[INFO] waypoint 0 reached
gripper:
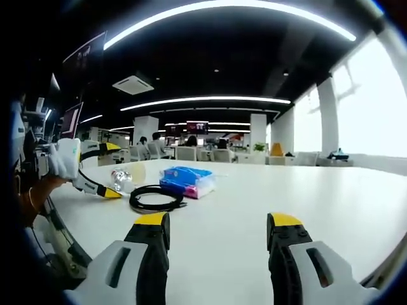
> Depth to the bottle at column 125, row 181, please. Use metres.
0.28 m
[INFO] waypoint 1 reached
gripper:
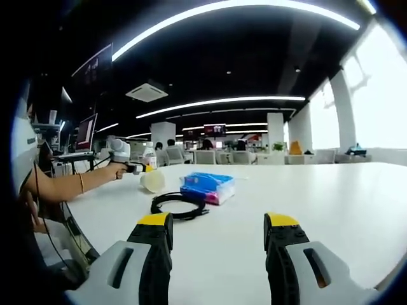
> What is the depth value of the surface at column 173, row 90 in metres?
3.36 m
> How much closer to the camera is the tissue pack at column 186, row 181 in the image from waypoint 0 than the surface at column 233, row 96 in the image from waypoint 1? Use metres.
3.53 m
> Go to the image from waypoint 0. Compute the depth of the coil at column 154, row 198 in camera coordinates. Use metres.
0.29 m
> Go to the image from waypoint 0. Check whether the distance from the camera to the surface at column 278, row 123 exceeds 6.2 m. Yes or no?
no
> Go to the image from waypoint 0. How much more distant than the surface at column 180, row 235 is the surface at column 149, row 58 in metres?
1.86 m
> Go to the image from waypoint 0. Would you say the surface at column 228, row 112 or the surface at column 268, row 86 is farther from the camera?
the surface at column 228, row 112
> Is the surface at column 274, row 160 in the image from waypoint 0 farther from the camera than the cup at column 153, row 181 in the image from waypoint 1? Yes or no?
yes
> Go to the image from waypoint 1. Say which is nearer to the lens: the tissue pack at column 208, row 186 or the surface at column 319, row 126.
the tissue pack at column 208, row 186
